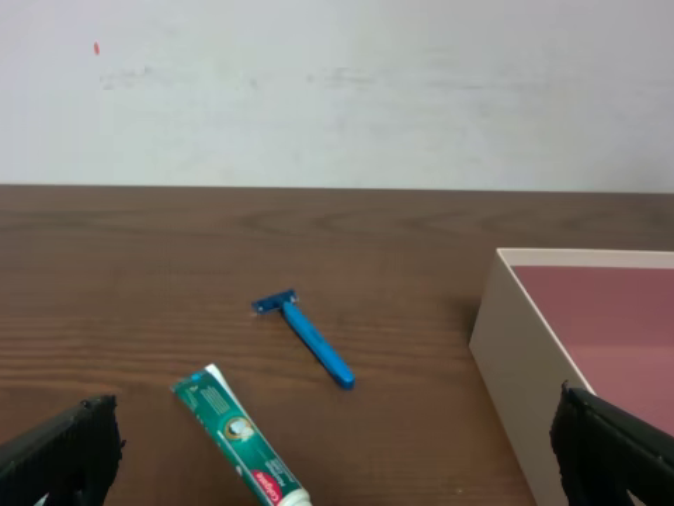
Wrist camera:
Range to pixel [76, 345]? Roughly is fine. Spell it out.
Three hundred forty-three millimetres.
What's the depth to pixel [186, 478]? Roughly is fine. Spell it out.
Two hundred fifty-nine millimetres.
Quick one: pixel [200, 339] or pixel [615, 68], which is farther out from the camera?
Pixel [615, 68].
